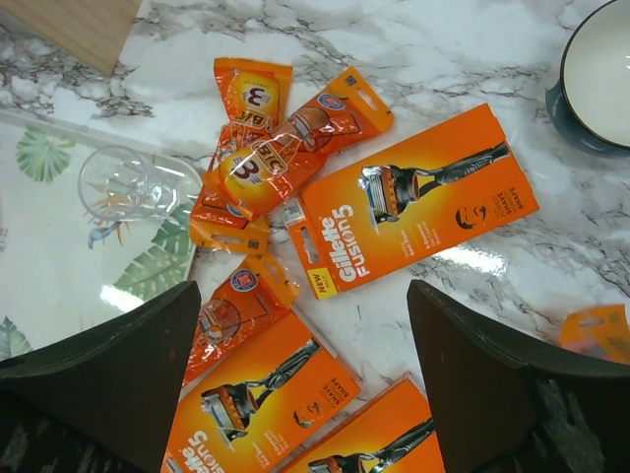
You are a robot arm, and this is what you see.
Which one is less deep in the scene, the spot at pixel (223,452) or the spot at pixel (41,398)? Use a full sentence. The spot at pixel (223,452) and the spot at pixel (41,398) differ in depth, and the closer of them is the spot at pixel (41,398).
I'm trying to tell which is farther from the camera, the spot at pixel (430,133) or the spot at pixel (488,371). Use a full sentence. Comparing how far the spot at pixel (430,133) and the spot at pixel (488,371) are from the camera, the farther is the spot at pixel (430,133).
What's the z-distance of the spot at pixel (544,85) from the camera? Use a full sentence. The photo places the spot at pixel (544,85) at a depth of 33.4 centimetres.
